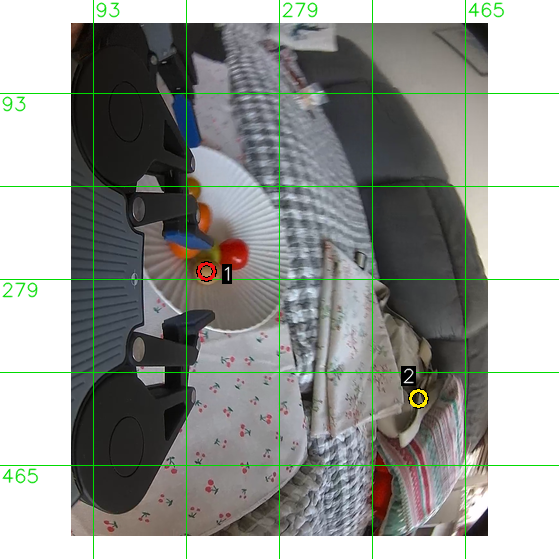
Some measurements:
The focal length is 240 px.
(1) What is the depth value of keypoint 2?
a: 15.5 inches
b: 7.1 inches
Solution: a
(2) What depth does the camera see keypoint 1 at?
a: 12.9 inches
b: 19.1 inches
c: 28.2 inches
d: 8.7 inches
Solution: d
